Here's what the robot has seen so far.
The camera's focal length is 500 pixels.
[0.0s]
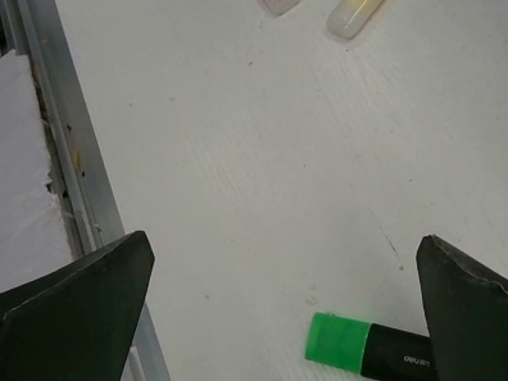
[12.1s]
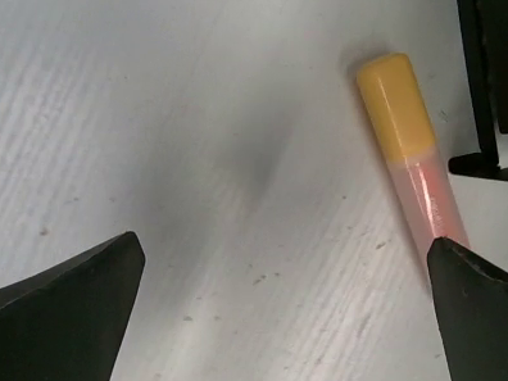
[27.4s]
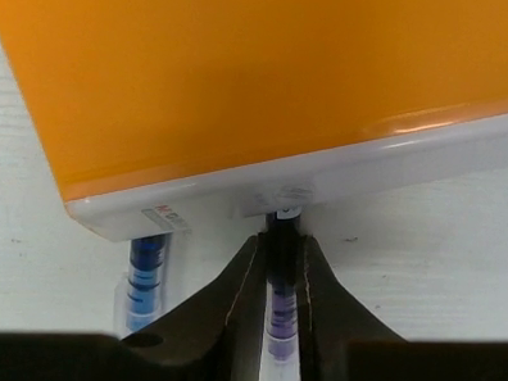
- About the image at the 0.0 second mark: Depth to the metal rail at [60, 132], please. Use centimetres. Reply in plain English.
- Seen from the camera, the metal rail at [60, 132] lies at a depth of 43 cm.
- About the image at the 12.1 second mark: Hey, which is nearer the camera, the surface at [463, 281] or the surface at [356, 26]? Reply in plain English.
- The surface at [463, 281] and the surface at [356, 26] differ in depth, and the closer of them is the surface at [463, 281].
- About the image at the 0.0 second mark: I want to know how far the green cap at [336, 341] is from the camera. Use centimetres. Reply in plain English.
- The green cap at [336, 341] sits 26 cm from the camera.
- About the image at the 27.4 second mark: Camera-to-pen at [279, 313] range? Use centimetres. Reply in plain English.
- Seen from the camera, the pen at [279, 313] lies at a depth of 15 cm.
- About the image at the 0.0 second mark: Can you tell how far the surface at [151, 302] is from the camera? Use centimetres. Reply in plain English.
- In camera coordinates, the surface at [151, 302] has a depth of 33 cm.
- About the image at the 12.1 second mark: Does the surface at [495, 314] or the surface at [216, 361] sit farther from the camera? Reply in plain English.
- Between the surface at [495, 314] and the surface at [216, 361], the more distant from the lens is the surface at [216, 361].
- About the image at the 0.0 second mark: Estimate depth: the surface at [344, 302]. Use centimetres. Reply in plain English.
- The surface at [344, 302] lies at roughly 28 cm from the camera.
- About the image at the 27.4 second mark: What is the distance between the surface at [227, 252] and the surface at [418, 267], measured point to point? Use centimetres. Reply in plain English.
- As the crow flies, the surface at [227, 252] to the surface at [418, 267] is 6 cm.
